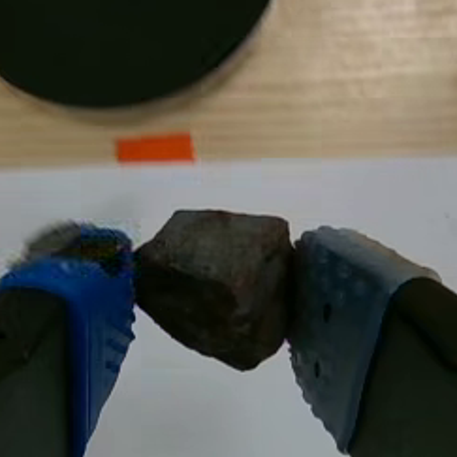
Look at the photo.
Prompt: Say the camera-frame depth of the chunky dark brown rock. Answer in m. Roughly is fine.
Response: 0.12 m.

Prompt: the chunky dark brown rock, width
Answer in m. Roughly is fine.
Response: 0.03 m.

